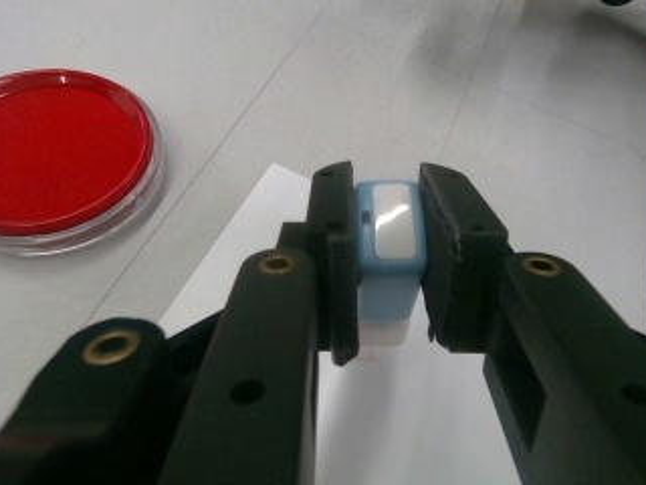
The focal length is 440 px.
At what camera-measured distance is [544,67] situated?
24.7cm

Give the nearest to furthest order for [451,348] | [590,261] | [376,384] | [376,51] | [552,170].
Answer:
[451,348]
[376,384]
[590,261]
[552,170]
[376,51]

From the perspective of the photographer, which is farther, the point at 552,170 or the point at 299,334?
the point at 552,170

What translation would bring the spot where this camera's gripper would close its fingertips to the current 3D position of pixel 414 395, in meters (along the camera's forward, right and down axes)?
(0.045, 0.020, 0.058)

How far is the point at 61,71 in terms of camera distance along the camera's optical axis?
185 millimetres

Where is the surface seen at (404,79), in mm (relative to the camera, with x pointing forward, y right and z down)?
(229, 44, -86)

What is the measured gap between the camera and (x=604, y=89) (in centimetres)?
24.5

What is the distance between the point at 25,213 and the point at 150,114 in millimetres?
59

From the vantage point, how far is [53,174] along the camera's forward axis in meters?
0.166

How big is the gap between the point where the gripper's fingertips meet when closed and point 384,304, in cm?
2.0

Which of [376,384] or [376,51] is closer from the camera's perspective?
[376,384]

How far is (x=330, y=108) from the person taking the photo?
213mm

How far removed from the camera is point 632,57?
0.863 ft

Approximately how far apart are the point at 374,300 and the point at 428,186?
1.20 inches

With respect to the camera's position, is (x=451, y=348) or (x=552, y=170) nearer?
(x=451, y=348)

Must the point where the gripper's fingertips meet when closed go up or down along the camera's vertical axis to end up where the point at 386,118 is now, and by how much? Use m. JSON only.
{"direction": "up", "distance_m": 0.057}

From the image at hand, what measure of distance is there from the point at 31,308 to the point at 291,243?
0.113 m

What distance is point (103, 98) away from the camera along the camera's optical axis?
0.184 meters

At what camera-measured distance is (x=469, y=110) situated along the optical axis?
0.733 feet

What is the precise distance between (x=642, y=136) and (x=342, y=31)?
0.177m

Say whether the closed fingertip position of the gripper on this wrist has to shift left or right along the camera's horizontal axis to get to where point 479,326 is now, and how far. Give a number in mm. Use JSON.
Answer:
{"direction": "right", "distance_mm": 19}

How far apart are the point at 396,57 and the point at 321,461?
0.200 metres

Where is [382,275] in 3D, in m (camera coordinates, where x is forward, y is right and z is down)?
(0.099, 0.014, 0.008)

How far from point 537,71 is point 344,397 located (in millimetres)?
214

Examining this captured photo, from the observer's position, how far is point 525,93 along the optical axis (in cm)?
23.5

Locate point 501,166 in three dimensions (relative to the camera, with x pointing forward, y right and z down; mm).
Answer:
(208, 87, -37)

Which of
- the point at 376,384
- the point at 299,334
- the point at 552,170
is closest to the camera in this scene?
the point at 299,334
